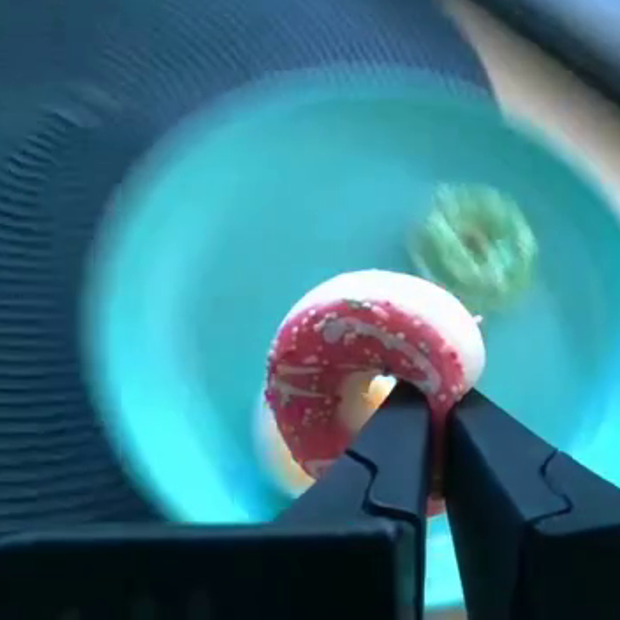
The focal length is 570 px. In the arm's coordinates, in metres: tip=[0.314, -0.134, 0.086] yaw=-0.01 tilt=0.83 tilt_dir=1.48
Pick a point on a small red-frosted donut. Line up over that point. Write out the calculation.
Small red-frosted donut: at (374, 360)
Spot straight below the gripper: (440, 402)
Offset right in the picture ~ -0.014 m
Offset up in the picture ~ 0.002 m
Picture right, in the arm's axes = (cos(yaw), sin(yaw)) = (cos(-0.01), sin(-0.01)) = (1.000, -0.010)
Picture up, in the arm's axes = (-sin(yaw), cos(yaw)) = (0.010, 1.000)
Move = offset right * picture right + offset up * picture up = -0.014 * (1.000, -0.010) + 0.002 * (0.010, 1.000) = (-0.014, 0.002) m
Goal = tip + move = (0.314, -0.134) + (-0.014, 0.002) = (0.300, -0.132) m
Distance to move = sqrt((-0.014)**2 + 0.002**2) = 0.014 m
Lined up before the move (within 0.02 m)? 0.014 < 0.02, so yes
